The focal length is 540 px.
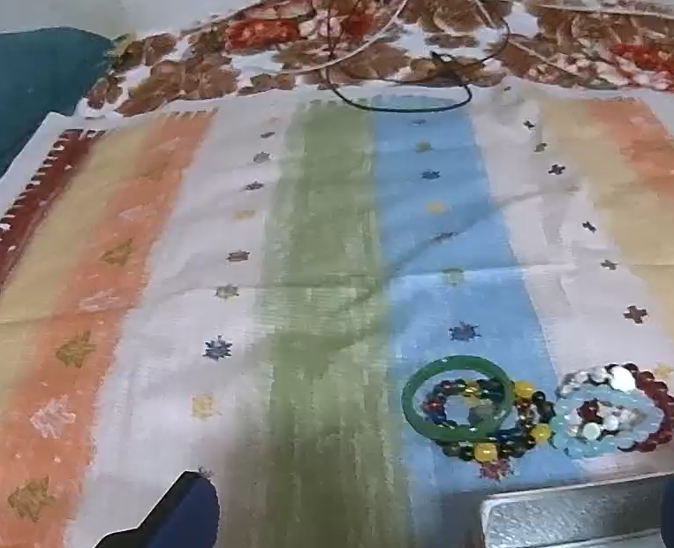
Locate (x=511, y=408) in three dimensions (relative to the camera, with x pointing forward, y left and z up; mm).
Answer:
(340, -115, -89)

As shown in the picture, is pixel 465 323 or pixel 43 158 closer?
pixel 465 323

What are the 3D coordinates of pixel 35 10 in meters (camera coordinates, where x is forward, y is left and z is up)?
(0.940, 0.670, 0.568)

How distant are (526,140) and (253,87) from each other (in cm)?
42.1

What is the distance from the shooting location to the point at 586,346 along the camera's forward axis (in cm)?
37.1

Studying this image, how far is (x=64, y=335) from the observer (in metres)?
0.435

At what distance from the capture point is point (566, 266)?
1.442 ft

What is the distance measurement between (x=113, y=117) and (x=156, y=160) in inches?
8.45

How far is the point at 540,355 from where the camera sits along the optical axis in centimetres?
37.1

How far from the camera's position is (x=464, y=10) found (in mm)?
894

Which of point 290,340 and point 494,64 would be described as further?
point 494,64

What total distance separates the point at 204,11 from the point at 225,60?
0.657 ft

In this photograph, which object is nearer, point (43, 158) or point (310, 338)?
point (310, 338)

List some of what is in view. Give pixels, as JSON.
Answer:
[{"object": "green bangle", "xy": [458, 403]}]

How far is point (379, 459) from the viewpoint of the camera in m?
0.320

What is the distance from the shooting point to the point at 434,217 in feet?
1.690

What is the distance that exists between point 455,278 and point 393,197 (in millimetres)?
138

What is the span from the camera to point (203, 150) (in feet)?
2.178
